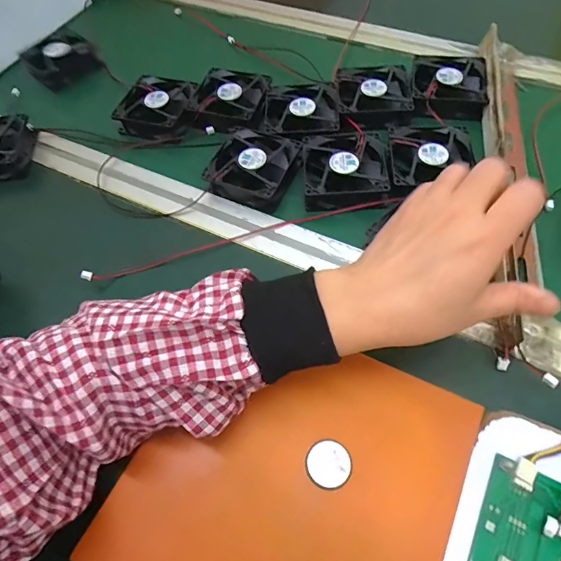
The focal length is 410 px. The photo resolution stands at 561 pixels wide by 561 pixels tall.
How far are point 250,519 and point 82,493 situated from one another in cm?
10.3

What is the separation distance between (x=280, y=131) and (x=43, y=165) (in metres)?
0.277

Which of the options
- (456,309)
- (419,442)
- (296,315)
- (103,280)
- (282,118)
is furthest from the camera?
(282,118)

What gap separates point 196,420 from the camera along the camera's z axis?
24.2 centimetres

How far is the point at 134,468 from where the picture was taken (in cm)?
27.1

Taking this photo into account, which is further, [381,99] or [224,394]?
[381,99]

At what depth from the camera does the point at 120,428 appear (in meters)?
0.248

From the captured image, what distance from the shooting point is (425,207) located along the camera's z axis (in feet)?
0.825

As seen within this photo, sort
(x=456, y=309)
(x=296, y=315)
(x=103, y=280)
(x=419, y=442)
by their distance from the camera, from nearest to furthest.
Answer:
(x=456, y=309)
(x=419, y=442)
(x=296, y=315)
(x=103, y=280)

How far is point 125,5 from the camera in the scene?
59.8 cm

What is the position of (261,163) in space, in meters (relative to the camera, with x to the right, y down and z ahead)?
(-0.020, -0.117, 0.410)

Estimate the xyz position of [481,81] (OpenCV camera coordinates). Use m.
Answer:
(0.226, -0.224, 0.458)

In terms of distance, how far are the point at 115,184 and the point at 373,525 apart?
1.385 feet

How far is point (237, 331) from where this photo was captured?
23.5 centimetres

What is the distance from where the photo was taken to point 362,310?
23.5 cm

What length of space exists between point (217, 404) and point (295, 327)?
0.094 m

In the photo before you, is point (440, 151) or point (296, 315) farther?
point (440, 151)

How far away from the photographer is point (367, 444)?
271 mm

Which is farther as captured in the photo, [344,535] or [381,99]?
[381,99]

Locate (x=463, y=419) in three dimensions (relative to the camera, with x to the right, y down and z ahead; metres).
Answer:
(0.123, 0.093, 0.275)

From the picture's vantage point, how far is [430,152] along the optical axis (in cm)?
40.0

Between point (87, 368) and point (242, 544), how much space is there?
0.463 feet

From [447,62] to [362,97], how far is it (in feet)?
0.378
